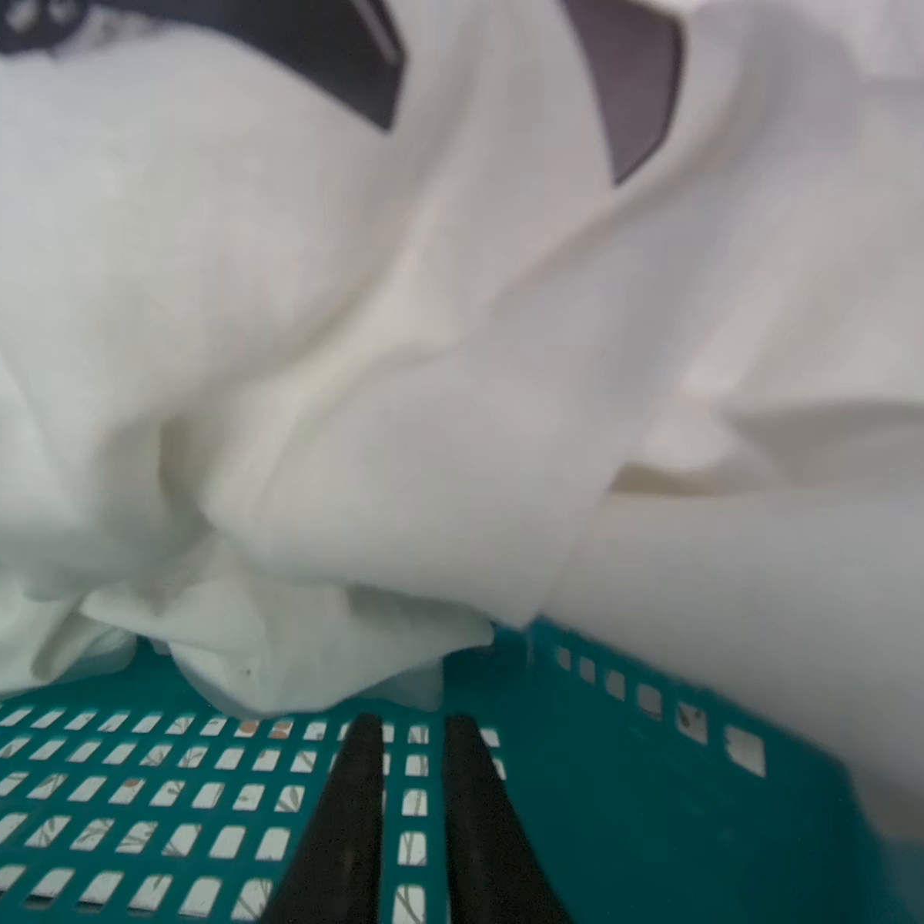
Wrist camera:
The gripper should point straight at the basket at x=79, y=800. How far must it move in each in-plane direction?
9.7 centimeters to the left, 6.1 centimeters down

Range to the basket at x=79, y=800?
Approx. 14.7 centimeters

